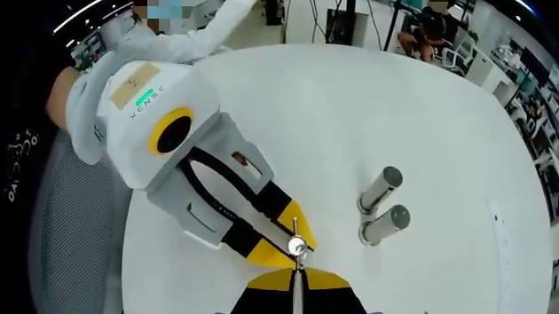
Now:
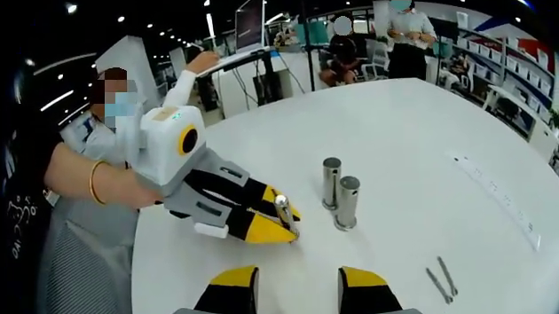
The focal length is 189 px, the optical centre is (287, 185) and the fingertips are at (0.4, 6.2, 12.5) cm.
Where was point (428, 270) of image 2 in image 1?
out of view
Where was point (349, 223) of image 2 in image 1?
[372, 241]
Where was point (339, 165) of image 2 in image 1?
[398, 184]
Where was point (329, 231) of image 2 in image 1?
[350, 237]
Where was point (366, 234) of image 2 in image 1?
[383, 258]
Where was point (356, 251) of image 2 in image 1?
[365, 270]
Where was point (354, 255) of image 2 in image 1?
[359, 275]
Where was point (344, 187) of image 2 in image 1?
[392, 219]
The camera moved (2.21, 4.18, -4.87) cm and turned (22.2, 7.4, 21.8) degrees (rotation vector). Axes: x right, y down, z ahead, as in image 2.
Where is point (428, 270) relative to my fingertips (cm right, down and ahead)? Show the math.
In image 1: out of view, so can't triangulate
Depth by eye: about 14.6 cm
Right of the camera: about 15.0 cm
Down from the camera: about 9.0 cm
From the fingertips = (right, down, depth) - fingertips = (15.0, 9.0, 14.6) - (0.4, 6.2, 12.5) = (14.6, 2.8, 2.1) cm
If I closed now, would that point be between the fingertips? no
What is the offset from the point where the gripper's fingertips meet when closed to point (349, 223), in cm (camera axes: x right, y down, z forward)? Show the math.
In image 1: (372, 241)
Lens distortion: small
Without the rotation = (372, 241) rotated by (-22.2, -7.4, -21.8) degrees = (387, 288)
Parallax in y = 288 - 223 = 65 px
Pixels from centre = 288 - 185 = 103 px
Depth = (focal length * move down - pixels from centre * move ahead) / parallax = (189 * 4.18 - 103 * (-4.87)) / 65 = (790.02 - (-501.61)) / 65 = 1291.63 / 65 = 19.9 cm
Right of the camera: about 6.7 cm
Down from the camera: about 4.2 cm
From the fingertips = (right, down, depth) - fingertips = (6.7, 4.2, 19.9) - (0.4, 6.2, 12.5) = (6.3, -2.0, 7.4) cm
If I closed now, would that point be between the fingertips? no
